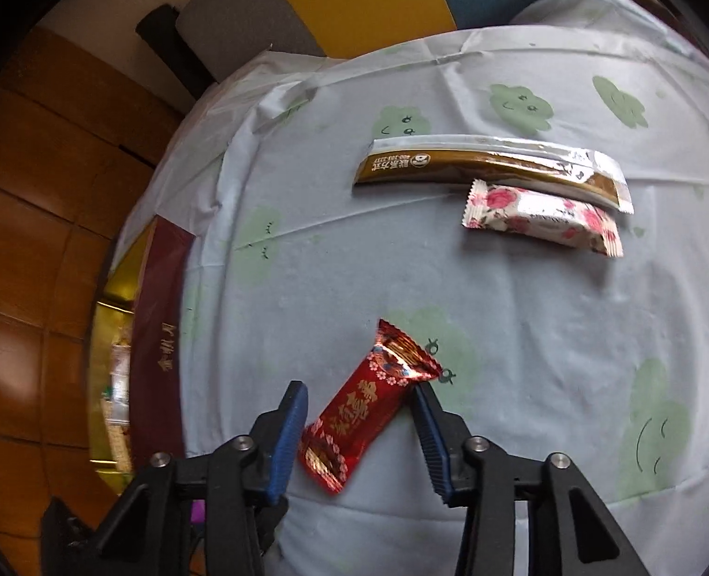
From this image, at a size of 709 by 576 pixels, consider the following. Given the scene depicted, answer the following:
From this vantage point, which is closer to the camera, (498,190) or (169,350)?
(498,190)

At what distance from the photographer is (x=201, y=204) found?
0.938ft

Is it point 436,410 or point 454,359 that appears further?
point 454,359

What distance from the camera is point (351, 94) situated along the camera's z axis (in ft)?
0.736

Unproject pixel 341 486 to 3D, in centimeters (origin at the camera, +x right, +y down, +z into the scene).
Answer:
(-0.7, 9.3, 11.2)

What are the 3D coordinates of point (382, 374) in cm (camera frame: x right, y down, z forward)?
(1.2, 3.6, 11.7)

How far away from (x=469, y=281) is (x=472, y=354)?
1.38 inches

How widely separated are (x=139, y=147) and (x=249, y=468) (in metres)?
1.411

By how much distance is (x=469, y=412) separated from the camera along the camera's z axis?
0.359 feet

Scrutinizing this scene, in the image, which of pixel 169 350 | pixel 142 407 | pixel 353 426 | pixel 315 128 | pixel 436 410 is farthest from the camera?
pixel 315 128

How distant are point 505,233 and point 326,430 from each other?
129 millimetres

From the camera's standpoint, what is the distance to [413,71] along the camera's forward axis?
0.669ft

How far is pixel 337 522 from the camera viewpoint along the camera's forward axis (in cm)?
11.3

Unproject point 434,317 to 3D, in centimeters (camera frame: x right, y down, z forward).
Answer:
(3.8, 1.4, 13.2)

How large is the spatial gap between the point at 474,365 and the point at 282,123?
0.914 feet

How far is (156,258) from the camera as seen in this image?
21.8 centimetres

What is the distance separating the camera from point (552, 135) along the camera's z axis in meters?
0.131

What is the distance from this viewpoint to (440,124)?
0.562 ft

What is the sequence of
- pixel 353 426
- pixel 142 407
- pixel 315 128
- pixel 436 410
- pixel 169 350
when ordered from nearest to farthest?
pixel 436 410 → pixel 353 426 → pixel 142 407 → pixel 169 350 → pixel 315 128

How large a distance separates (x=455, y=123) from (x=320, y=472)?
226 mm

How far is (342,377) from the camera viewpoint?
14.2 cm

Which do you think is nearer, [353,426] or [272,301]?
[353,426]
